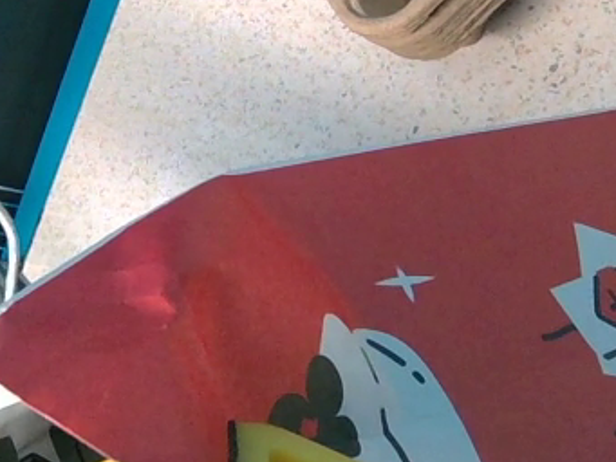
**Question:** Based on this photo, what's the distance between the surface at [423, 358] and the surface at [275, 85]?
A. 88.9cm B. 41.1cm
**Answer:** B.

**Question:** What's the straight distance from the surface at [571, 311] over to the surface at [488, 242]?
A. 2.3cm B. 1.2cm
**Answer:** A.

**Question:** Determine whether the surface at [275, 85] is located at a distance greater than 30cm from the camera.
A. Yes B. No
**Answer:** A.

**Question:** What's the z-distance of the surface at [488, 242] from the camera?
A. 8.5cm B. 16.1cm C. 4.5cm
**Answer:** B.

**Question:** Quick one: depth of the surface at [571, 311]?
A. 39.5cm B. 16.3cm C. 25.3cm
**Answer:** B.

